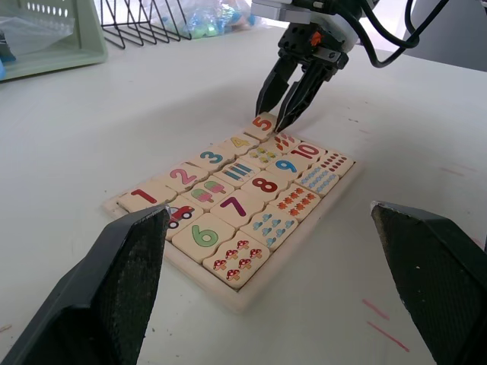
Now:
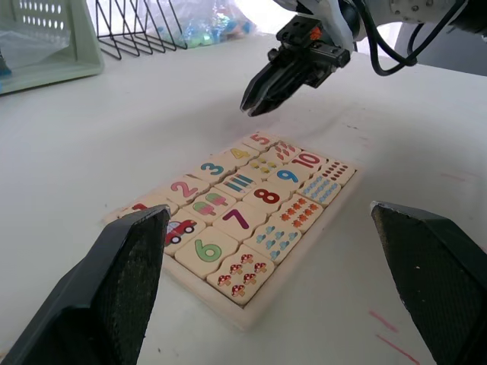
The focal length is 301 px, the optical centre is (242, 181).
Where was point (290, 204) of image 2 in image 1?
[287, 193]
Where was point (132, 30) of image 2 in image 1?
[136, 20]
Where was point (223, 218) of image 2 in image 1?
[220, 205]
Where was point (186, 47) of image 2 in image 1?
[190, 38]
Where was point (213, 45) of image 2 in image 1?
[217, 36]
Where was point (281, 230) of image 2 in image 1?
[278, 218]
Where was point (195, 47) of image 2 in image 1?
[199, 38]
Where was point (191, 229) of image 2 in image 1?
[189, 215]
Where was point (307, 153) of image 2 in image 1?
[307, 144]
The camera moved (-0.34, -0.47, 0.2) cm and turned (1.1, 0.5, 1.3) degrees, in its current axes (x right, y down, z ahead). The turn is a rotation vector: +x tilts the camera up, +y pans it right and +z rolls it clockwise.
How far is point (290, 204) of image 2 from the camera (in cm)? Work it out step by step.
In image 1: (287, 193)
Lens distortion: small
Corrected for the turn = (287, 193) rotated by (-1.1, -0.5, -1.3) degrees = (285, 198)
Parallax in y = 198 - 204 = -6 px, too small to triangulate
Estimated depth ≈ 23.6 cm
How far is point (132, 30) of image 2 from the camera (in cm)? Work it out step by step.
In image 1: (136, 20)
Lens distortion: small
Corrected for the turn = (136, 20) rotated by (-1.1, -0.5, -1.3) degrees = (131, 29)
Parallax in x = 131 - 132 = -1 px, too small to triangulate
Estimated depth ≈ 72.2 cm
